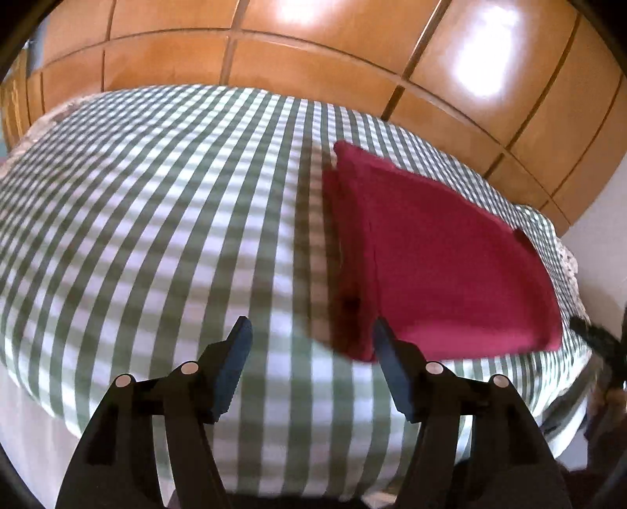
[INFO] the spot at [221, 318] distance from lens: 0.146m.
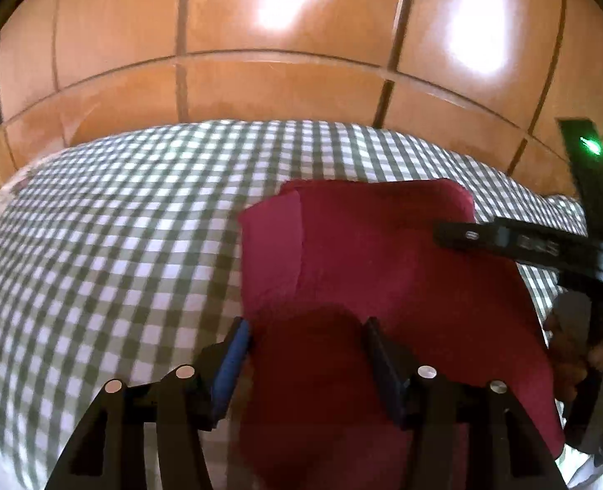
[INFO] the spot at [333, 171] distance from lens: 0.321m.
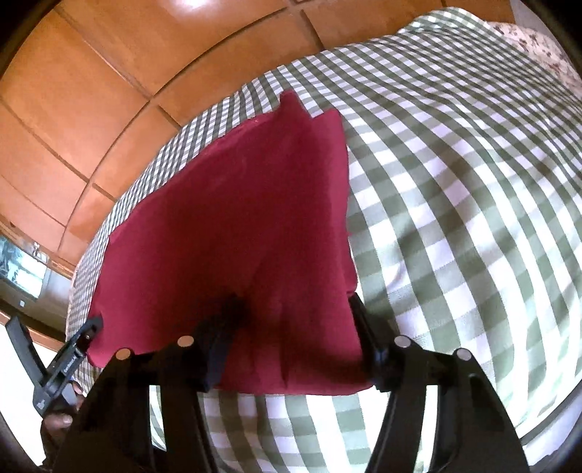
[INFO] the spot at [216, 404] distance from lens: 0.120m.
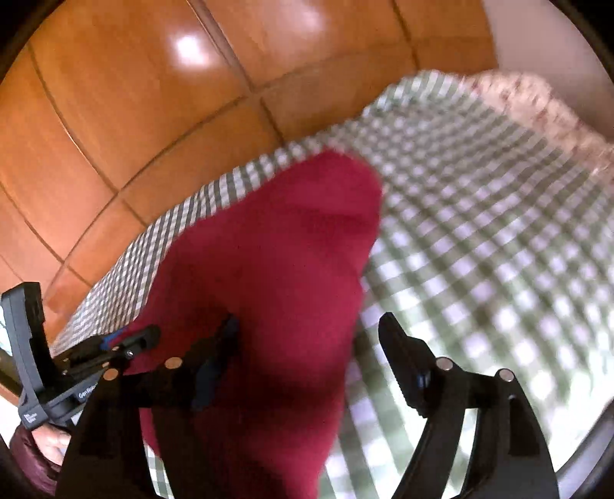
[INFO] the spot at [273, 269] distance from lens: 0.132m.
